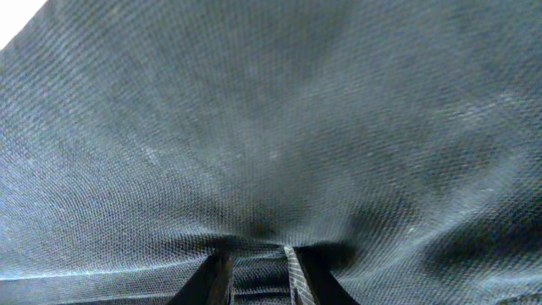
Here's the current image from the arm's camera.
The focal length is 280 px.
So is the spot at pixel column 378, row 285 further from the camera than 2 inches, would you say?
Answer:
Yep
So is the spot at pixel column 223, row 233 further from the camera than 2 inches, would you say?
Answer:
Yep
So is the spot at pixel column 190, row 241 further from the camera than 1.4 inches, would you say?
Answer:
Yep
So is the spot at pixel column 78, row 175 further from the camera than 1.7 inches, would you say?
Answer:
Yep
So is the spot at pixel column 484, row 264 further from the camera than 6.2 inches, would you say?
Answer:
Nope
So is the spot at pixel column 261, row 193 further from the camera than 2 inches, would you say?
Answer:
Yep
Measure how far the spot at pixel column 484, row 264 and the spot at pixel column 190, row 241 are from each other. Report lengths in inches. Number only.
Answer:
3.4
